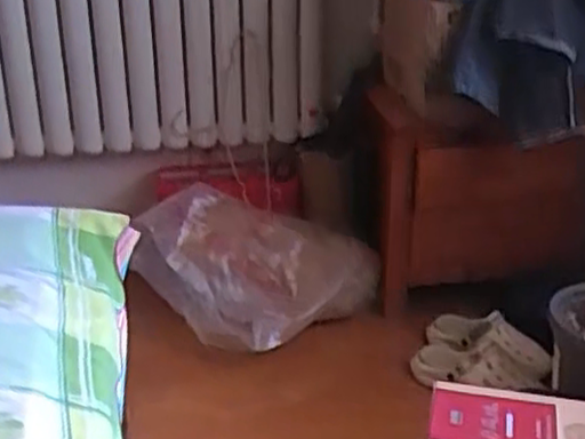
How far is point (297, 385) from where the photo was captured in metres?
1.735

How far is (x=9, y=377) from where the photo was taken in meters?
0.991

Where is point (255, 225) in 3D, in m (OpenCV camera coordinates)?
(-0.080, 0.013, 1.829)

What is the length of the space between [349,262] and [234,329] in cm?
28.0

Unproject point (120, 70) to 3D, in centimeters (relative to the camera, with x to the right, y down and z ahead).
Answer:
(-37.7, -32.8, 184.5)

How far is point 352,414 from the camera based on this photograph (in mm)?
1698

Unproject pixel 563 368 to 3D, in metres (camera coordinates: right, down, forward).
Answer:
(0.478, 0.263, 1.452)

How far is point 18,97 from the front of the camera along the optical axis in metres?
1.829

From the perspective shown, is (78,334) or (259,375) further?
(259,375)

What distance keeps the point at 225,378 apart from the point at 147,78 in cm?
67.8

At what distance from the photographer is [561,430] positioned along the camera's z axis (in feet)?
3.294

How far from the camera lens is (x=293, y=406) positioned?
5.617ft

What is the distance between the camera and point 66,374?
1057mm

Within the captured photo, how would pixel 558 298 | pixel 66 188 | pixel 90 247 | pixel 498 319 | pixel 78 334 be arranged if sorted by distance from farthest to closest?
pixel 66 188 > pixel 498 319 > pixel 558 298 > pixel 90 247 > pixel 78 334

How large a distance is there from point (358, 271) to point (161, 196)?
18.25 inches

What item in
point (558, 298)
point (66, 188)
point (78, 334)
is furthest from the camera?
point (66, 188)

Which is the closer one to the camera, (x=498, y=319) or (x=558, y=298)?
(x=558, y=298)

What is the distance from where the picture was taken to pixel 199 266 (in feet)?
5.852

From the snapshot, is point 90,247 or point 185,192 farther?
point 185,192

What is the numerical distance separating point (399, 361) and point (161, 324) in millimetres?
499

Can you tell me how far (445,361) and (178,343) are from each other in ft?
1.790

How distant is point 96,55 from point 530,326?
108.6 centimetres

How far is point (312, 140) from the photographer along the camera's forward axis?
1923 millimetres
